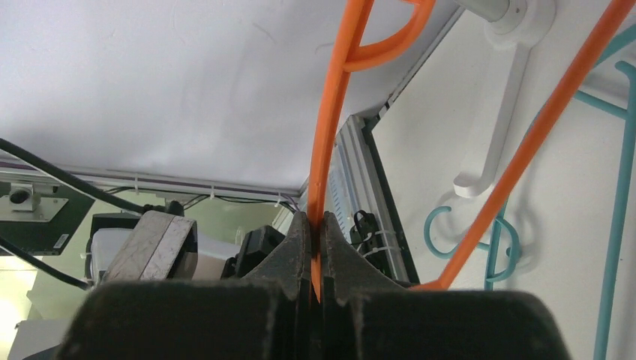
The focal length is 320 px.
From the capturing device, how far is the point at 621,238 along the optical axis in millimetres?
235

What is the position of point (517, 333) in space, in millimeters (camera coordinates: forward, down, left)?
(31, 15, -19)

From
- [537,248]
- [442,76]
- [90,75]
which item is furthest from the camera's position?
[90,75]

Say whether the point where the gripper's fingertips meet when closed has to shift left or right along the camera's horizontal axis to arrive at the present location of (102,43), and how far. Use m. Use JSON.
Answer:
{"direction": "left", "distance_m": 0.309}

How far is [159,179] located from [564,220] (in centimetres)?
71.1

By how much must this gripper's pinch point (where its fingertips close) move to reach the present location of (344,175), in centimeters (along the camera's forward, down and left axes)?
(47.7, -2.7, -4.8)

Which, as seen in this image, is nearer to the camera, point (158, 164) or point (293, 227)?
point (293, 227)

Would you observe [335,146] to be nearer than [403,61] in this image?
No

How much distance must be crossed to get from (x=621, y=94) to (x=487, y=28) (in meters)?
0.138

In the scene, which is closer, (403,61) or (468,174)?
(468,174)

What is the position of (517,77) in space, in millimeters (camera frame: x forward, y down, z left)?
(323, -104, -198)

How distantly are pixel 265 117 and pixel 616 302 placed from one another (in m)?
0.540

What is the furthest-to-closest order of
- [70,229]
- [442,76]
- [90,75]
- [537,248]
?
[70,229]
[90,75]
[442,76]
[537,248]

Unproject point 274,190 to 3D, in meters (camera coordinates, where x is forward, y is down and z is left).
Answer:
(0.809, 0.027, 0.114)

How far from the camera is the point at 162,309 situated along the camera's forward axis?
3.2cm

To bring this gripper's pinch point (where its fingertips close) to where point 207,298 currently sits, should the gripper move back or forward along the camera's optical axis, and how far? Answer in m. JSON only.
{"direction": "back", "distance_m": 0.116}

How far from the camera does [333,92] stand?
120 mm

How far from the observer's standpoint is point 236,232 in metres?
1.012

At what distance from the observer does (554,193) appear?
0.284 meters

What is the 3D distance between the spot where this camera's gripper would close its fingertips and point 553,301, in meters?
0.253

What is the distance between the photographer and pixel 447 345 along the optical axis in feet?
0.100

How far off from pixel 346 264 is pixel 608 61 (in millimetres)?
308

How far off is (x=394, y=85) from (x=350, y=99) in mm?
84

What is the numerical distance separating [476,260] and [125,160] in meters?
0.657

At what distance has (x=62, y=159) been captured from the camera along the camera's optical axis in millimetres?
631

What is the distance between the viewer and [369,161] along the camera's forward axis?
1.884ft

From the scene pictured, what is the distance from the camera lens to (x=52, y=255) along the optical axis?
568 mm
